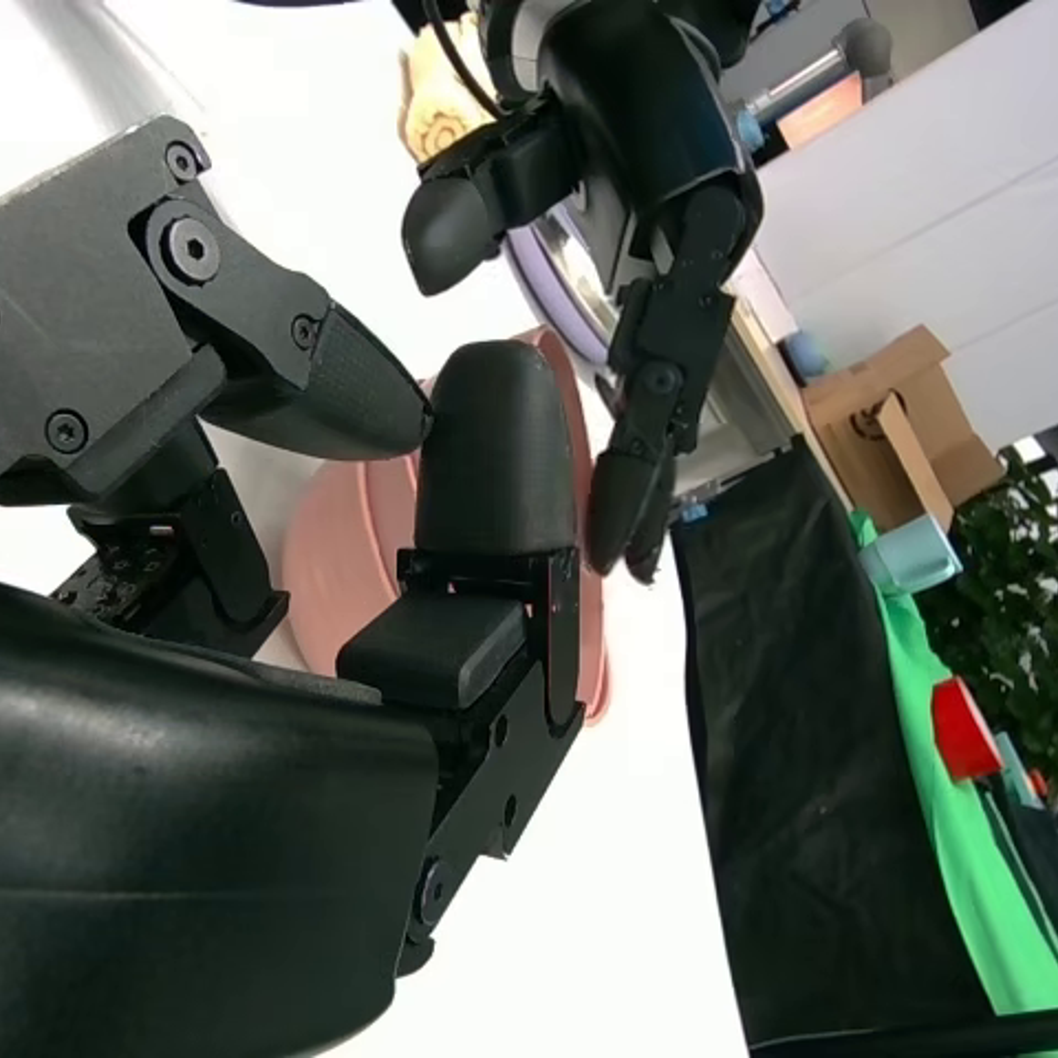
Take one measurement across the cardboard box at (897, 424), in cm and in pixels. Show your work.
Physical span ≈ 41.1 cm
Edges: (865, 363), (949, 522)
Span in pixels = √((949 - 865)² + (522 - 363)²) = 180 px
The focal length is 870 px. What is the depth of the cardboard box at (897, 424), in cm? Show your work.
Distance = focal length × physical span / span in pixels = 870 × 41.1 / 180 = 198.7 cm
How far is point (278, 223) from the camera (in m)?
0.41
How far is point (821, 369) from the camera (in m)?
2.14
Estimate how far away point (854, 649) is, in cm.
89.9
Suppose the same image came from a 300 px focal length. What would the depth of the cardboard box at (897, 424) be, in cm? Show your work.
Distance = focal length × physical span / span in pixels = 300 × 41.1 / 180 = 68.5 cm
